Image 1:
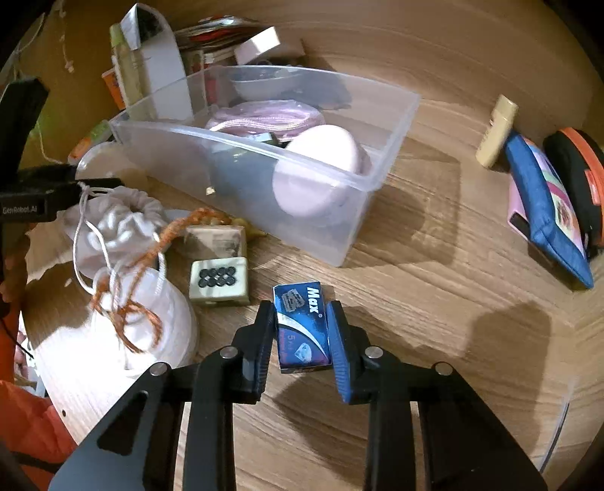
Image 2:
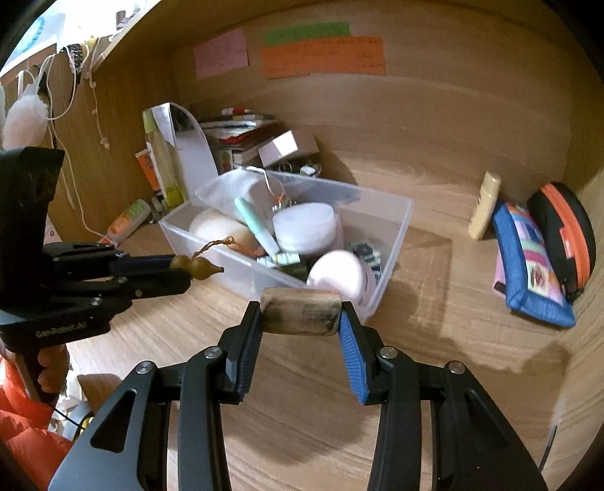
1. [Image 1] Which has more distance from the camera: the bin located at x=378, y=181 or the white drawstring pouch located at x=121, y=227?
the white drawstring pouch
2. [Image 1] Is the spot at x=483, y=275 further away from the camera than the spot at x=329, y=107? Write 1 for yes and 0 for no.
0
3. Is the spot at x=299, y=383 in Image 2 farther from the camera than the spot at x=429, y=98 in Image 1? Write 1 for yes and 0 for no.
0
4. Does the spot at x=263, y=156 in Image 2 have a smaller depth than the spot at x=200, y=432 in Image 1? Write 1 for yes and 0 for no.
0
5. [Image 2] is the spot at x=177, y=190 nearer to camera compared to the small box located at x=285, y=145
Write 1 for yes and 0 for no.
0
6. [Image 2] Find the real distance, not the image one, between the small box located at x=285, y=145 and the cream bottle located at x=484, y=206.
302mm
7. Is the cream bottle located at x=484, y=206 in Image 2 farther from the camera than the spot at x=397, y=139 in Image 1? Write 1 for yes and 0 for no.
1
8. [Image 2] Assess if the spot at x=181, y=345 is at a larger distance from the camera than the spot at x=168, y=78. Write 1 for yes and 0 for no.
0
